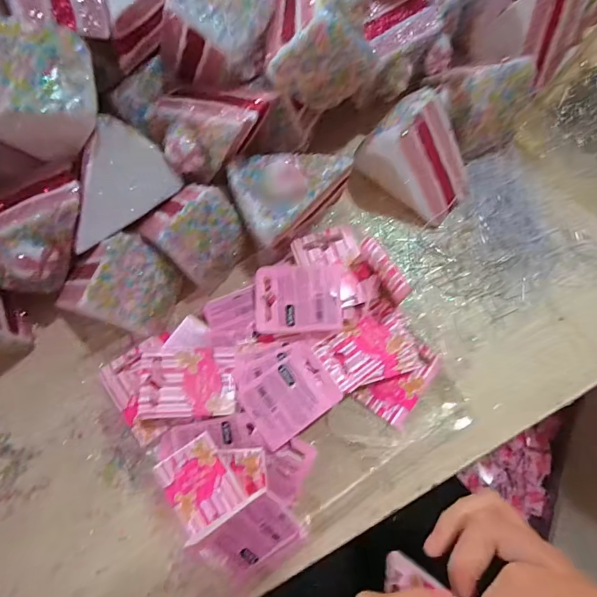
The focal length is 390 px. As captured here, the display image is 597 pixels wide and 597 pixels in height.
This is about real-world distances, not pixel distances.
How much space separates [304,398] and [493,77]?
25.9 cm

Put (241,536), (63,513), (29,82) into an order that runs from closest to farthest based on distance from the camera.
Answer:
(29,82) < (241,536) < (63,513)

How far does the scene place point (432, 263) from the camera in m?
0.303

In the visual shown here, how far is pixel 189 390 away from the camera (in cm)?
24.8

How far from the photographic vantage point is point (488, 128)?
0.969 ft

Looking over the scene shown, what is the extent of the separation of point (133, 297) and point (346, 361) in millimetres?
146

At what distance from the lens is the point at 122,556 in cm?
24.7

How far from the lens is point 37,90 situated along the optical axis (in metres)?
0.206

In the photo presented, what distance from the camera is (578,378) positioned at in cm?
27.7

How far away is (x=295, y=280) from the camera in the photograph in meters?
0.263

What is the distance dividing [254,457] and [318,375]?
6.6cm

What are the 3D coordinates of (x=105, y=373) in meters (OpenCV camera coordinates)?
(-0.128, 0.050, 0.256)

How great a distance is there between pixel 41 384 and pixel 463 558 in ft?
0.954

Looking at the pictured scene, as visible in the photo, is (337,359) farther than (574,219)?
No

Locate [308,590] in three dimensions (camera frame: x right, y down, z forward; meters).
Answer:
(0.008, 0.240, 0.318)

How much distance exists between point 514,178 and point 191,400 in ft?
0.991

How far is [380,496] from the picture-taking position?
0.258m

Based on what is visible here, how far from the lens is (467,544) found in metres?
0.208

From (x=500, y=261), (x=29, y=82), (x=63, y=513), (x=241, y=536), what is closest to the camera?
(x=29, y=82)

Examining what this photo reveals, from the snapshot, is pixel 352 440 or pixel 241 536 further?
pixel 352 440

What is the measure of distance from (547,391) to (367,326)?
137mm

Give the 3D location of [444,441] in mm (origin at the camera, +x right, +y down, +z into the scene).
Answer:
(100, 98, 266)

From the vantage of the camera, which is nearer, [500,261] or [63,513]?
[63,513]
